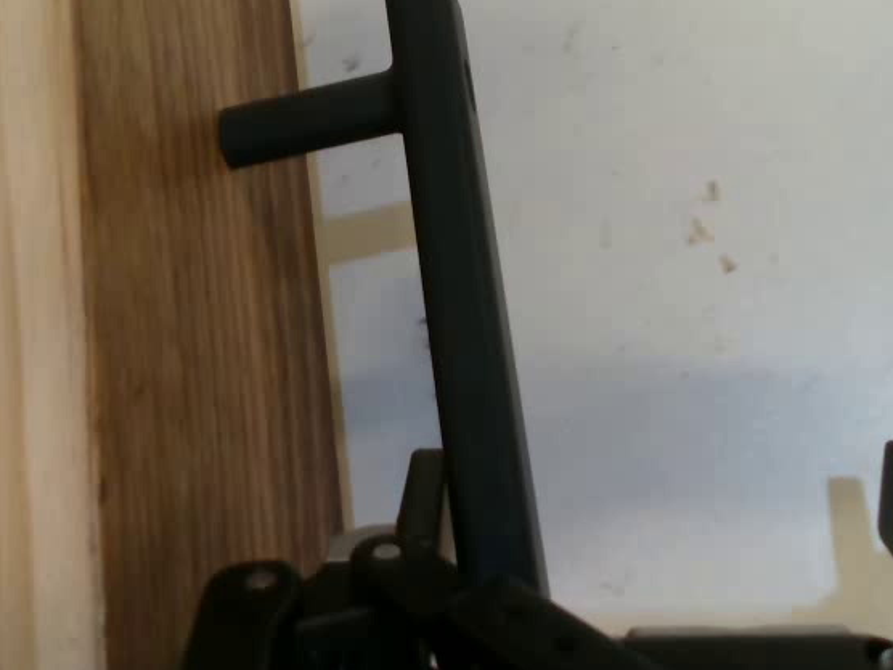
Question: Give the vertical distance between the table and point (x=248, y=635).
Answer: 5.5 inches

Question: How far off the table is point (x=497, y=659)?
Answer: 5.6 inches

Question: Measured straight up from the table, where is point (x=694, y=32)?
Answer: 0.0 inches

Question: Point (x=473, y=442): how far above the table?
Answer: 3.1 inches

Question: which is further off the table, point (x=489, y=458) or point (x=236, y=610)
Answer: point (x=236, y=610)

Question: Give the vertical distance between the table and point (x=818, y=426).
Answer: 0.0 inches

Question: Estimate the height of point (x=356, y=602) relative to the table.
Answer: 4.8 inches

